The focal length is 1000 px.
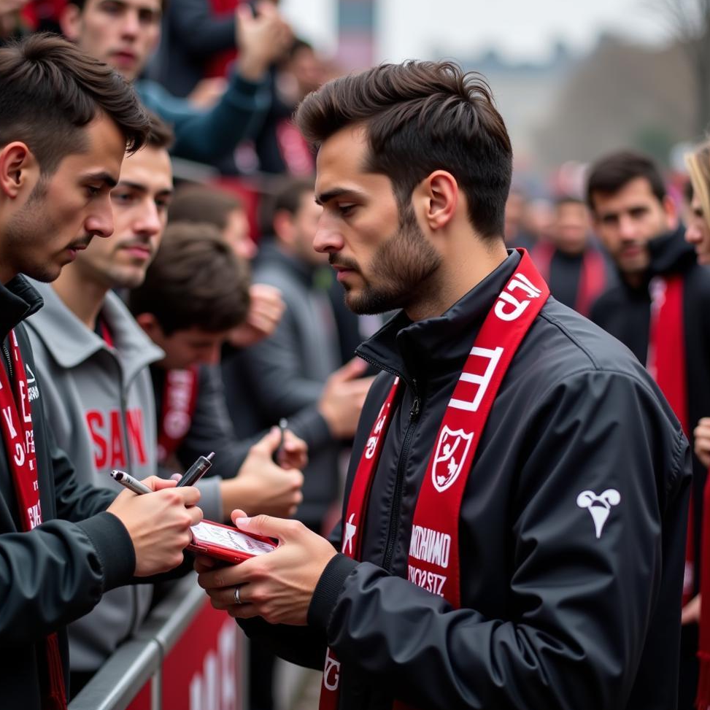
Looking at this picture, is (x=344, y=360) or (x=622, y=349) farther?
(x=344, y=360)

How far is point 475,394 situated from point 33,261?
40.0 inches

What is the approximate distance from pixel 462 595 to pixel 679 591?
51 cm

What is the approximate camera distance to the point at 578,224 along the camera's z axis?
10553mm

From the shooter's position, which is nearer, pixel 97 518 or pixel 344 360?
pixel 97 518

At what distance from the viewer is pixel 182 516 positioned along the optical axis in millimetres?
2122

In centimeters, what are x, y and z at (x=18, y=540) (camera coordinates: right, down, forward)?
(-65, 36, 195)

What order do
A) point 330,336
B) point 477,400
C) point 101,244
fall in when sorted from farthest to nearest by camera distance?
point 330,336
point 101,244
point 477,400

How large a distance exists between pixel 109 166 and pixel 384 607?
1.18 metres

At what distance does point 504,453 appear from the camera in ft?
6.57

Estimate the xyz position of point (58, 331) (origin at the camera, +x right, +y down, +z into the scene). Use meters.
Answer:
(-0.91, -0.07, 3.07)

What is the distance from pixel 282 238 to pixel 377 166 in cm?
389

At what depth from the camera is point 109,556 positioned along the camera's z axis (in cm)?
204

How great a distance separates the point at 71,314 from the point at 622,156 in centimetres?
337

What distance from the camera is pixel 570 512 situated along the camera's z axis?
73.4 inches

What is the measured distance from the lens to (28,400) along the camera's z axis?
7.58 feet

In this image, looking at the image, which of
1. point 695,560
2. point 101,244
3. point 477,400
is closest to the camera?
point 477,400

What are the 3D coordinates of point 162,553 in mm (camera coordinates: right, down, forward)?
(-406, 418, 2110)

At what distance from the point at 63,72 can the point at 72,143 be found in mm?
170

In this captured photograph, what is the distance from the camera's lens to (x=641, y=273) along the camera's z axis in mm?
4812

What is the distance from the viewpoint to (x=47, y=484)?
7.90ft

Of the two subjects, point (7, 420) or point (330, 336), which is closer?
point (7, 420)

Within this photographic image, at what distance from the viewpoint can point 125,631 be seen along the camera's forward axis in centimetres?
314
